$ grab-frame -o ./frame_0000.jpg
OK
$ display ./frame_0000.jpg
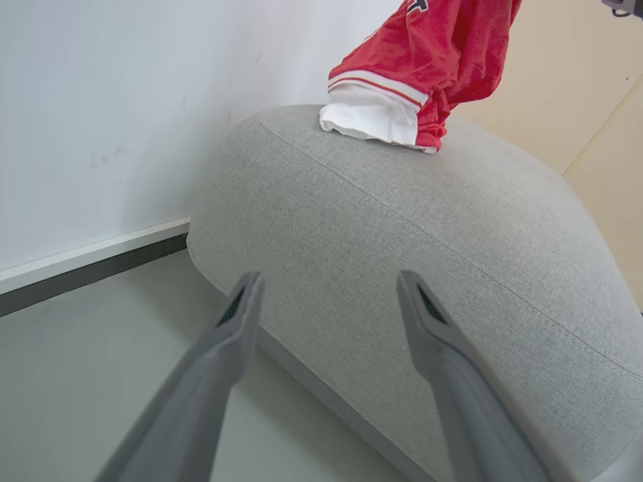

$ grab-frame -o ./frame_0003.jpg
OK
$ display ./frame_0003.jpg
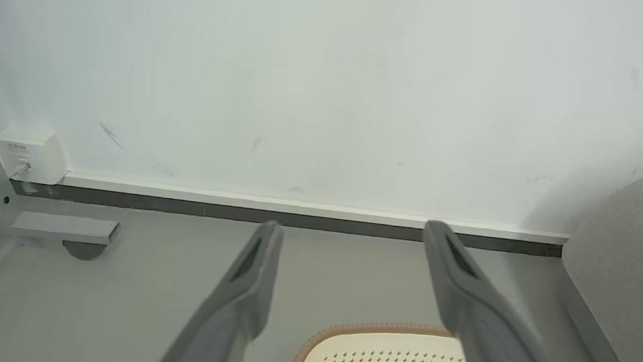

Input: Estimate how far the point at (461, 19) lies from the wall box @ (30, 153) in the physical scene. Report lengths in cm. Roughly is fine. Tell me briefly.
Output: 77 centimeters or so.
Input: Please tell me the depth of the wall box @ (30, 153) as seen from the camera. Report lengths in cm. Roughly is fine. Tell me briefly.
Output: Estimated at 65 centimeters.
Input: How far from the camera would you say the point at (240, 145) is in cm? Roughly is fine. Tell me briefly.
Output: Depth: 67 centimeters.
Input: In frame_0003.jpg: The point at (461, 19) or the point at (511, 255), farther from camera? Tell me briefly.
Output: The point at (511, 255).
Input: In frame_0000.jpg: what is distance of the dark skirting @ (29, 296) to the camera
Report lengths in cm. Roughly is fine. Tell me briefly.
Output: Maybe 42 centimeters.
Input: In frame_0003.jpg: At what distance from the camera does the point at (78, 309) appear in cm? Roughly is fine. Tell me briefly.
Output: Somewhere near 57 centimeters.
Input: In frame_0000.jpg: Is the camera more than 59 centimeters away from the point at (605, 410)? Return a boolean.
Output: false
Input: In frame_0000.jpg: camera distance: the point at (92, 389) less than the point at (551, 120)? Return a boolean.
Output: true
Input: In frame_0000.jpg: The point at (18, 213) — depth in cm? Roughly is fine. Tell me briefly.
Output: Roughly 36 centimeters.
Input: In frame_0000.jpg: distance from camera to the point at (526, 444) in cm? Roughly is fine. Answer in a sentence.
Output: It's 5 centimeters away.
